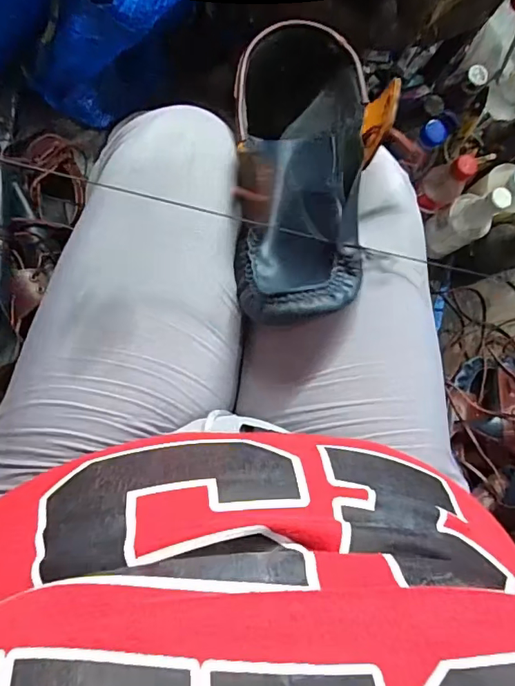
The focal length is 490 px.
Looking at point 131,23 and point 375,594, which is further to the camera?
point 131,23

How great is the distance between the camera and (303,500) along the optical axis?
0.204 metres

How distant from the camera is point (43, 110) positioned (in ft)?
2.421

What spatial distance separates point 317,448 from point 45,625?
139 mm

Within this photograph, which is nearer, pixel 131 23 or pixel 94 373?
pixel 94 373

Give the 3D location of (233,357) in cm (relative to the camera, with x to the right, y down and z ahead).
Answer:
(-1.7, 1.1, 35.3)

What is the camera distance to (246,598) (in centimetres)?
15.0

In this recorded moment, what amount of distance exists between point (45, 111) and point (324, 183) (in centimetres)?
60.6

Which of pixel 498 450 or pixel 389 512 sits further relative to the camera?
pixel 498 450

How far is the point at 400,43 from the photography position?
1.794 feet

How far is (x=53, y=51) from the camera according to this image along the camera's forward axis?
628mm

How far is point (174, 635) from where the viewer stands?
13.2 cm

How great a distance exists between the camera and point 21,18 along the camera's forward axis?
64.2 cm

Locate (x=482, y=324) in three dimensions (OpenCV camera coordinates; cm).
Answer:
(37.8, -3.1, 82.2)

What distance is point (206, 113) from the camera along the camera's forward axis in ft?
1.148

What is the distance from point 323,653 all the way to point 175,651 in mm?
40

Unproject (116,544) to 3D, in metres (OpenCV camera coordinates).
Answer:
(-0.053, 0.076, 0.185)

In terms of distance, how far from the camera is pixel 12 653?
0.410 feet

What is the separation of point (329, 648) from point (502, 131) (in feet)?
2.559

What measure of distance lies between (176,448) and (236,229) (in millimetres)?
175

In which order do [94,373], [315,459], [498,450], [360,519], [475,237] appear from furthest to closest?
[475,237] → [498,450] → [94,373] → [315,459] → [360,519]

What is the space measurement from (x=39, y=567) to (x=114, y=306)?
0.161 meters

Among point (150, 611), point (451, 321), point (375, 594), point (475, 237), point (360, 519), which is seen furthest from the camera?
point (451, 321)
